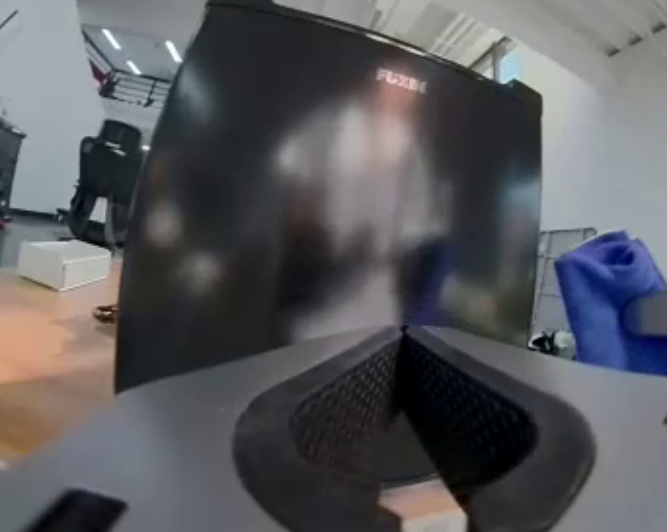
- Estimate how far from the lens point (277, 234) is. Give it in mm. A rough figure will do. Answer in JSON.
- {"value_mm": 250}
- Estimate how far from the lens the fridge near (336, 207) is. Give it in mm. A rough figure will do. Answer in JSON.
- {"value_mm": 253}
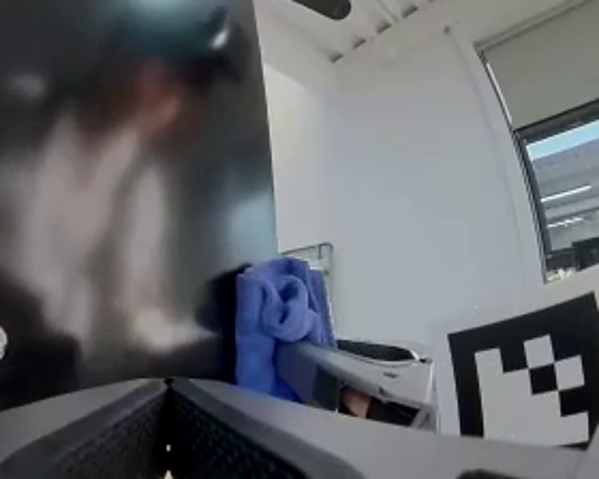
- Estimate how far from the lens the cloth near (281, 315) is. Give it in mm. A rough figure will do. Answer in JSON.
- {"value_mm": 205}
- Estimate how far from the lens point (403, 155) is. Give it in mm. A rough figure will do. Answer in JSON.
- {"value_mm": 2515}
